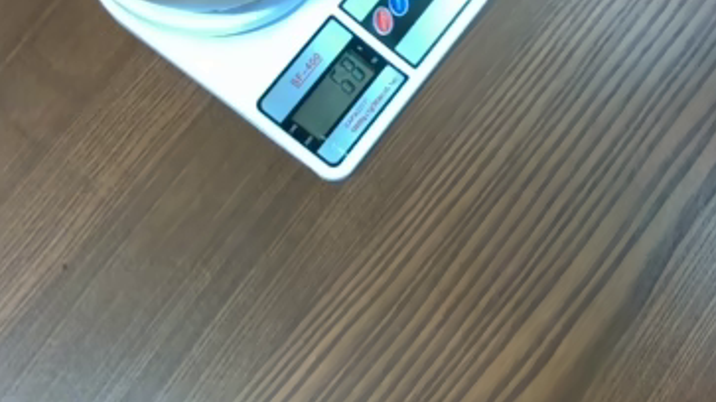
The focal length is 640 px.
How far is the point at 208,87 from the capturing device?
346mm

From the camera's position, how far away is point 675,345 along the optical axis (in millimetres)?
342

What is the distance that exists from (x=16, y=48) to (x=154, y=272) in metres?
0.151

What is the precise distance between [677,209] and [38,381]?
1.183 feet

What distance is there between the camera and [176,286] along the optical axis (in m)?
0.345

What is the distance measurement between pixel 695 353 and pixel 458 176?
0.537 feet

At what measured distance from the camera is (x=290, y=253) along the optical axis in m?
0.349

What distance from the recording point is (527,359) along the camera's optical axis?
33.9cm

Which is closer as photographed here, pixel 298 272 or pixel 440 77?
pixel 298 272

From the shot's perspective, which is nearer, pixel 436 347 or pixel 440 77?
pixel 436 347

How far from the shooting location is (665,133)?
0.366 metres

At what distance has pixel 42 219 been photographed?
35.1cm

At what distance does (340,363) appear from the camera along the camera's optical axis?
1.110 ft

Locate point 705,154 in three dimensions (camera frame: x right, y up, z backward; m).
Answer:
(0.202, 0.027, -0.363)

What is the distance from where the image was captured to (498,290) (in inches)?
13.65

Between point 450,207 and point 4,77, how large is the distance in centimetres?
25.8

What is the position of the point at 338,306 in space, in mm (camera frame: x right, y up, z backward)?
(-10, -57, -344)

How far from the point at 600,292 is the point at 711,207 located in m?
0.083

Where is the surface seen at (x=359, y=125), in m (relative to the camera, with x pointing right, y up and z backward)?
(0.002, 0.040, -0.347)

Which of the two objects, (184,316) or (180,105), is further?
(180,105)

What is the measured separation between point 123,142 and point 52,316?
100mm
